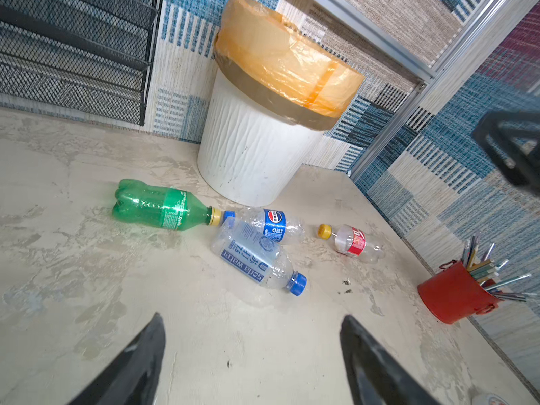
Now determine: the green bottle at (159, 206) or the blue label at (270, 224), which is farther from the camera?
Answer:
Checking the green bottle at (159, 206) against the blue label at (270, 224), the farther from the camera turns out to be the blue label.
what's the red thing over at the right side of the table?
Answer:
a red pot holding pens or brushes
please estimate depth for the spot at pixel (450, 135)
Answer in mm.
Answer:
The spot at pixel (450, 135) appears at a camera distance of 713mm.
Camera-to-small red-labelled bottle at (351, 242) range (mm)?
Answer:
From the viewpoint of this photo, the small red-labelled bottle at (351, 242) is 508mm away.
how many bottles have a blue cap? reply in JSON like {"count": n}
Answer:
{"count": 2}
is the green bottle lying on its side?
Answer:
Yes, the green bottle is lying on its side.
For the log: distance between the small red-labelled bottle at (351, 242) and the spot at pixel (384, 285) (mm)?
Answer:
The distance separating the small red-labelled bottle at (351, 242) and the spot at pixel (384, 285) is roughly 136mm.
